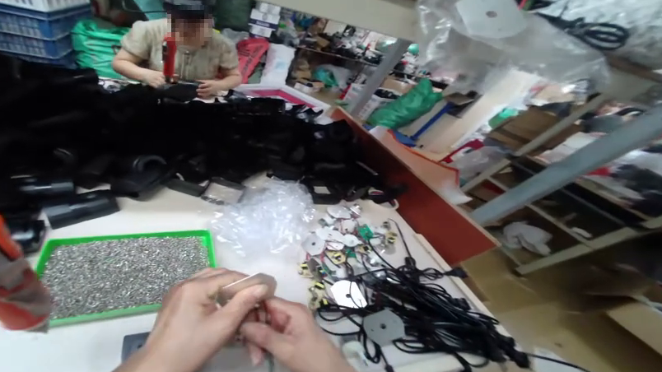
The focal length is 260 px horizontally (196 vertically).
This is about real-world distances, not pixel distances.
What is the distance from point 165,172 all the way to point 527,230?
105.78 inches

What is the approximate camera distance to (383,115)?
11.978 ft

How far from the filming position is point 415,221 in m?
0.823

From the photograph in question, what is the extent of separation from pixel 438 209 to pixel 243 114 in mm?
646

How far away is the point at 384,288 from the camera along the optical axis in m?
0.562

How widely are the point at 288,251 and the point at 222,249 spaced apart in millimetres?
128

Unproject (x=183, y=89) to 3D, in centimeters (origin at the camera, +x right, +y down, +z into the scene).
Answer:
(-62.1, -54.9, 95.6)

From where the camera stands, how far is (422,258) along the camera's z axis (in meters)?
0.731

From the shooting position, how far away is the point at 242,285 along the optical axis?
260 millimetres

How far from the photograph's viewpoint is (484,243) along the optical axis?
70.5 centimetres

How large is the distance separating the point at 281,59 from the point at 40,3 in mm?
2930

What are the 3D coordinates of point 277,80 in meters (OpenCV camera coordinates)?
(-0.715, -1.931, 3.400)

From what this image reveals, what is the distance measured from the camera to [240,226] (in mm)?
498

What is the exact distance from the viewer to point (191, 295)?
21.8 cm

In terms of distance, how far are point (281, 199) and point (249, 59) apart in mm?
3552

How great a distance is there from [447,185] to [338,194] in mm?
441

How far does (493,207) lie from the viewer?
27.29 inches

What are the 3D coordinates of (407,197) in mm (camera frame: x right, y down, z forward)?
(201, 40, 837)

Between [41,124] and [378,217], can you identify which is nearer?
[41,124]
